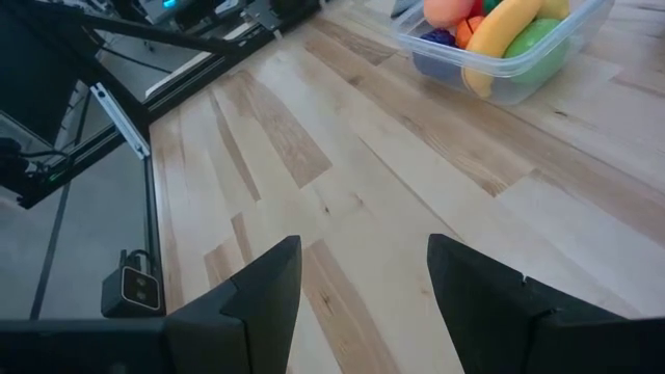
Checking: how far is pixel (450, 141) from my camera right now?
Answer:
approximately 33.3 centimetres
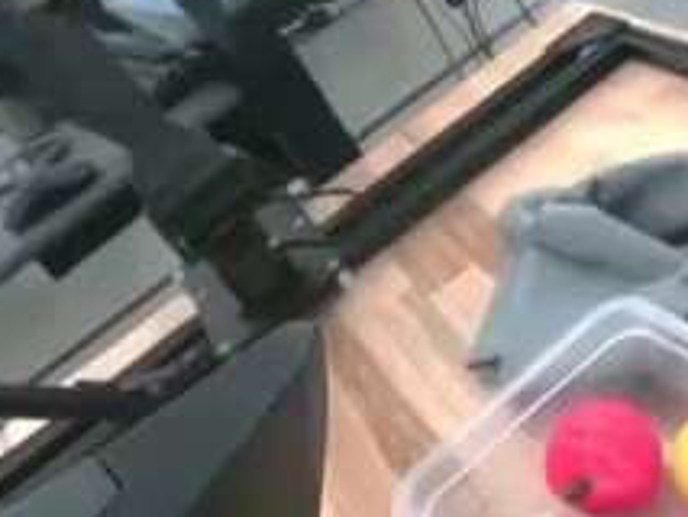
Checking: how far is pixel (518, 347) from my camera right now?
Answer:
approximately 60.4 centimetres
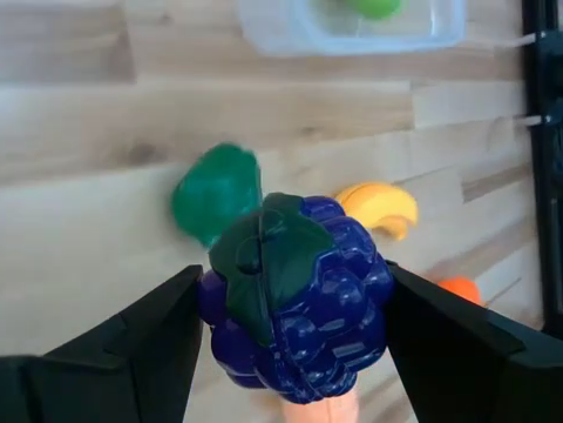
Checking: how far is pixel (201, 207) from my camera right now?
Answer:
approximately 18.7 centimetres
